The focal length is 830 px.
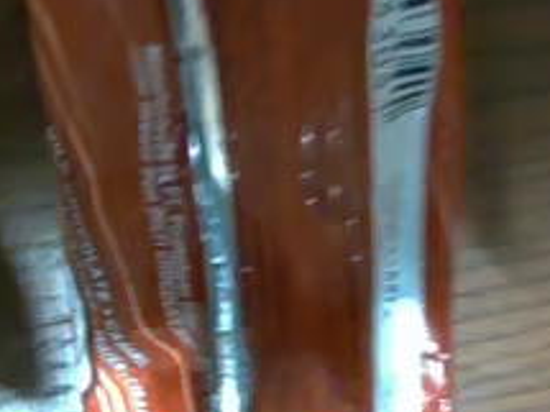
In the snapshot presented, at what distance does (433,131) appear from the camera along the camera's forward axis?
89mm

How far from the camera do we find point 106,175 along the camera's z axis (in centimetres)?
8.5

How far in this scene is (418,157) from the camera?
87 millimetres

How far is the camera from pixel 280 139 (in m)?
0.082

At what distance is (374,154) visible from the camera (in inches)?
3.33

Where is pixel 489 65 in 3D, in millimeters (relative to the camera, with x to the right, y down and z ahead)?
(27, -18, 104)

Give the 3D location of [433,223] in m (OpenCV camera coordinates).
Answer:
(0.018, 0.002, 0.091)

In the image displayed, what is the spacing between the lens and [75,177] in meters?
0.088

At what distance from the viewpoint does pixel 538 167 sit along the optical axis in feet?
0.362

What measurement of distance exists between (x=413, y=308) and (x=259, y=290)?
18mm

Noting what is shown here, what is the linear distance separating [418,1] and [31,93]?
0.044m

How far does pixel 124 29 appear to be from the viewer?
7.9 centimetres

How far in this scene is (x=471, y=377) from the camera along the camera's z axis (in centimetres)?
12.0

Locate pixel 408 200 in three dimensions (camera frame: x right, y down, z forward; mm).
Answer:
(14, -1, 88)

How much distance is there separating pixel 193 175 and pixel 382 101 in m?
0.020

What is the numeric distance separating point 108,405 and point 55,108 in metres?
0.035
